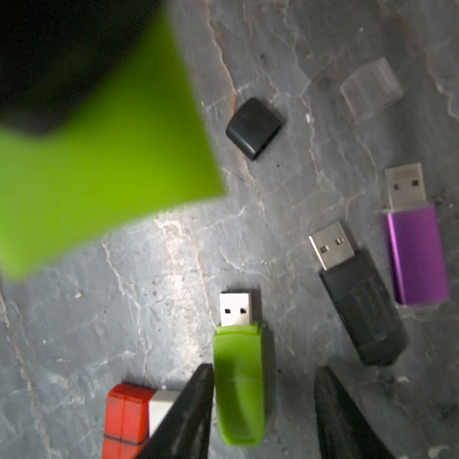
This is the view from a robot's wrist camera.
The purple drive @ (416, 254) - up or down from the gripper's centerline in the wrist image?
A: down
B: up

B

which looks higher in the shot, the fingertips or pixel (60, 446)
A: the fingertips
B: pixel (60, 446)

A

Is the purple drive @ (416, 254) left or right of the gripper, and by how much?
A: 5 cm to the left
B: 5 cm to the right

B

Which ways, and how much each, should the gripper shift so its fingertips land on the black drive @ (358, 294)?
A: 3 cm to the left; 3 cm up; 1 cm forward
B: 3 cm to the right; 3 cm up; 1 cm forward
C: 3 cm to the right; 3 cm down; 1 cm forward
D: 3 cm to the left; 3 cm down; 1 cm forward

B

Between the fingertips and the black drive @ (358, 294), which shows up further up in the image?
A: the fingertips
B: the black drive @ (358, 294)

B

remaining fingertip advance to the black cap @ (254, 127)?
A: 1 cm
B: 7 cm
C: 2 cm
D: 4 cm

D

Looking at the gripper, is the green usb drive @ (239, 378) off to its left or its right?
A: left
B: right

A

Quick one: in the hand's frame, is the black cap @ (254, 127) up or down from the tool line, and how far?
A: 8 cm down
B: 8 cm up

B

